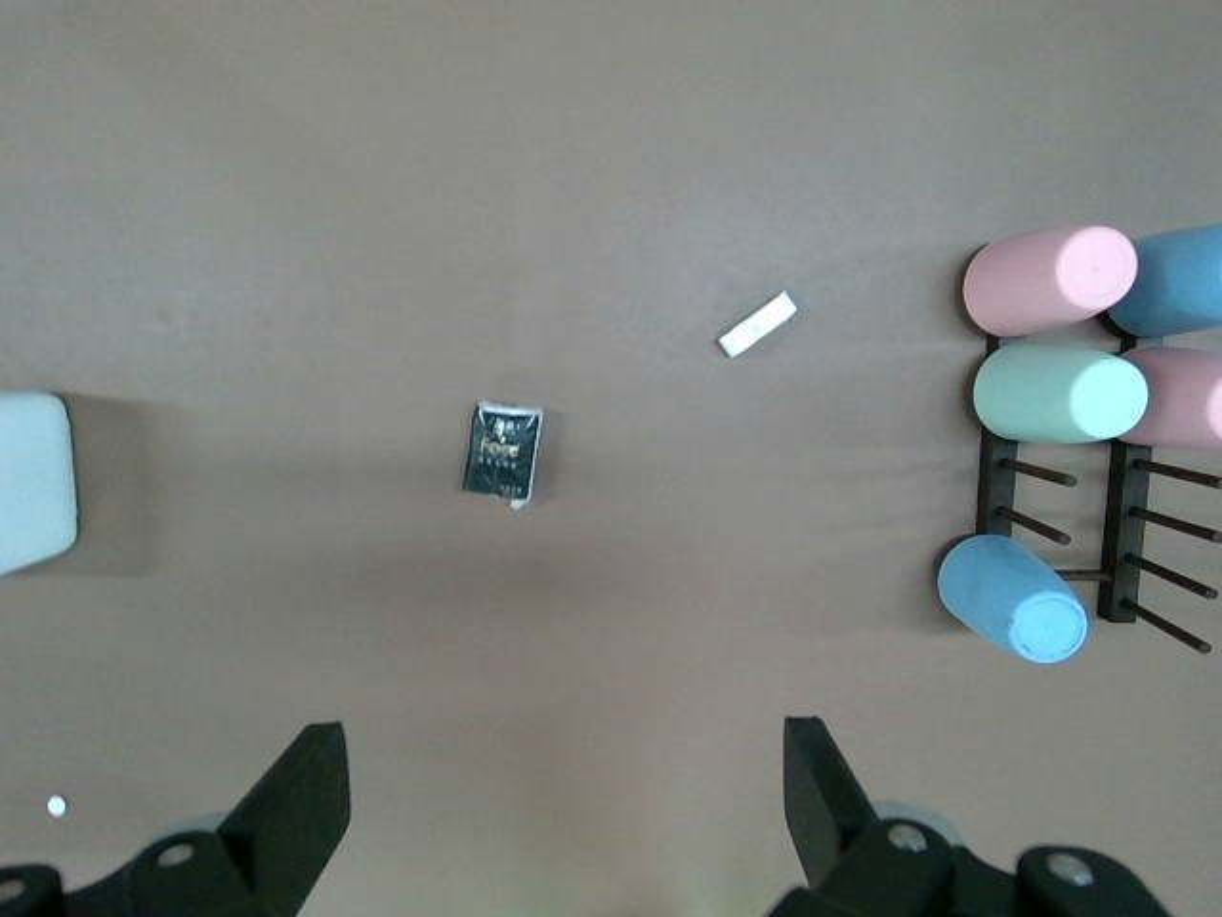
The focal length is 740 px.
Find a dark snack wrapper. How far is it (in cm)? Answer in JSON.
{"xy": [505, 453], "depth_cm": 59.9}
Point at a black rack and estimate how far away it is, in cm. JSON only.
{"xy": [1121, 535], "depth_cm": 59.8}
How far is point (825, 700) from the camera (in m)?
0.656
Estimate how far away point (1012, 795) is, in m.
0.663
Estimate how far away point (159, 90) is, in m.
0.593
